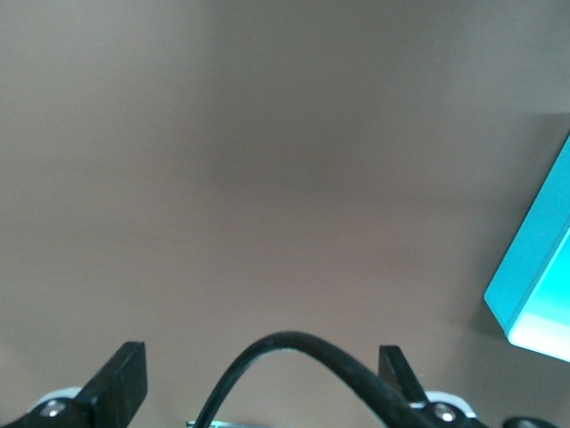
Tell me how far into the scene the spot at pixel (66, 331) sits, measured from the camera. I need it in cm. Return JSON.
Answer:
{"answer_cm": 65}
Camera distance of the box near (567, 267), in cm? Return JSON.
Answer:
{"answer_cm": 57}
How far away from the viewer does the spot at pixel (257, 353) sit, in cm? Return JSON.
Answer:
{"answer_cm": 22}
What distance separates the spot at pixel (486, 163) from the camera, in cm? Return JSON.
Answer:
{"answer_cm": 53}
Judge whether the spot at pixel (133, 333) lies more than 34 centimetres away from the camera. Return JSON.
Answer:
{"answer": true}
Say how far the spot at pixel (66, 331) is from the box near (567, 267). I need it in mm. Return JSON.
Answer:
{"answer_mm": 784}
